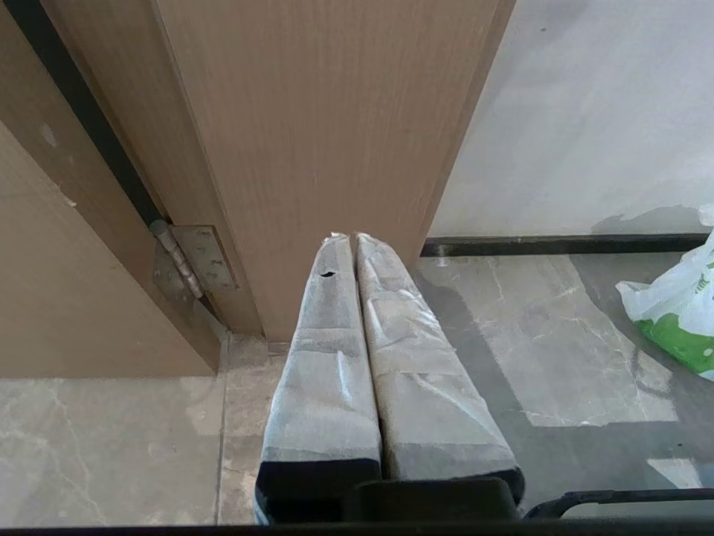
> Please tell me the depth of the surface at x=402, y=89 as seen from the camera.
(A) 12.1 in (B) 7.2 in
(A)
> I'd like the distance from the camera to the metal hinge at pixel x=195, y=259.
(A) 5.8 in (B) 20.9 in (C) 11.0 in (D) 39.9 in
(B)
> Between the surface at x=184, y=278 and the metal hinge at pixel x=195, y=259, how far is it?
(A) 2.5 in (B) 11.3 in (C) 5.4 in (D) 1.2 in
(D)
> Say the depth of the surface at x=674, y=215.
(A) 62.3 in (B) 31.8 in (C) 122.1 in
(B)
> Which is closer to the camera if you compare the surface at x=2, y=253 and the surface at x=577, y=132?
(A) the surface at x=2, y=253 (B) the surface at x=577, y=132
(A)
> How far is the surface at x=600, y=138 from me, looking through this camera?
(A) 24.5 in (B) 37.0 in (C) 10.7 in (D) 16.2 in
(A)
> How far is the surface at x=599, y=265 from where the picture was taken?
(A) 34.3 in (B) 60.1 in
(A)
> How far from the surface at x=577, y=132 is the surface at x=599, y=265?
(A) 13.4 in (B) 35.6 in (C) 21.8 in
(A)
